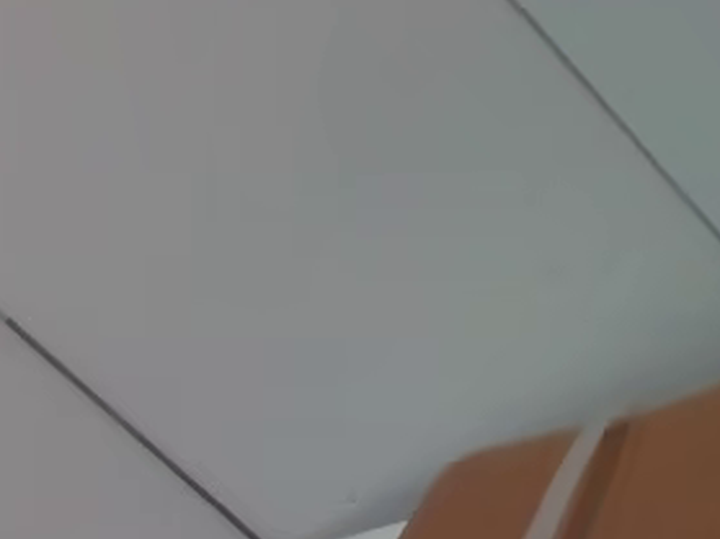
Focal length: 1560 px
the point at (16, 364)/the point at (282, 52) closer to camera	The point at (282, 52).
3D dist the point at (16, 364) to the point at (282, 52)	31.0 cm.
the point at (543, 372) range from camera	80.9 cm.
larger camera distance the point at (78, 243) or the point at (600, 230)	The point at (78, 243).
the point at (365, 256) depth from viewpoint	80.7 cm.
depth at the point at (669, 217)	71.1 cm.
